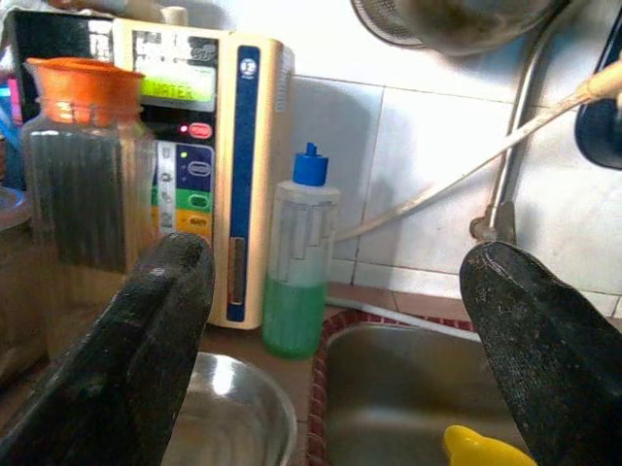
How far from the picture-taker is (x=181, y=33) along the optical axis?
1.012 ft

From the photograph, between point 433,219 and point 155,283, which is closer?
point 155,283

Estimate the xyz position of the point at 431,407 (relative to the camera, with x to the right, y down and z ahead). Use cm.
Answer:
(15.6, 23.1, 51.3)

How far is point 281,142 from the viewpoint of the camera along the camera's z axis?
1.143 feet

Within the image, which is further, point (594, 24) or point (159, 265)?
point (594, 24)

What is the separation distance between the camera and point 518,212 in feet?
1.715

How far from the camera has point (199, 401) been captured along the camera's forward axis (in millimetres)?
312

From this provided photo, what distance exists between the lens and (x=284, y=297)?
1.208ft

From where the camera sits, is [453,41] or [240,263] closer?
[240,263]

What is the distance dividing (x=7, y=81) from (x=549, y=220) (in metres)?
0.638

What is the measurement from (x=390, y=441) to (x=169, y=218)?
37.5cm

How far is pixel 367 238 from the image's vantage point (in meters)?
0.542

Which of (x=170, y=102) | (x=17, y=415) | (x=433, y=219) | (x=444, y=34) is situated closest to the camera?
(x=17, y=415)

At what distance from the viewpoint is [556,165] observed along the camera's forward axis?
1.647 ft

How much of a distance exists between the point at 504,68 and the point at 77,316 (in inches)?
20.71

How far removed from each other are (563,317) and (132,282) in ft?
0.260

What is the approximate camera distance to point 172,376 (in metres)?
0.073

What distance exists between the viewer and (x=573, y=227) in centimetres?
52.6

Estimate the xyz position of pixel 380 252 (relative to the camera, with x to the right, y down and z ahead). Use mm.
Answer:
(94, 29, 548)

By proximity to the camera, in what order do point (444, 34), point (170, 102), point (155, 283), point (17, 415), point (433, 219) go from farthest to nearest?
point (433, 219)
point (444, 34)
point (170, 102)
point (155, 283)
point (17, 415)

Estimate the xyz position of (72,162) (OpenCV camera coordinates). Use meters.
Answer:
(-0.168, -0.049, 0.271)

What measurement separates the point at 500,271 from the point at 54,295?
336mm

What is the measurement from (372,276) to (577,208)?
0.288 metres
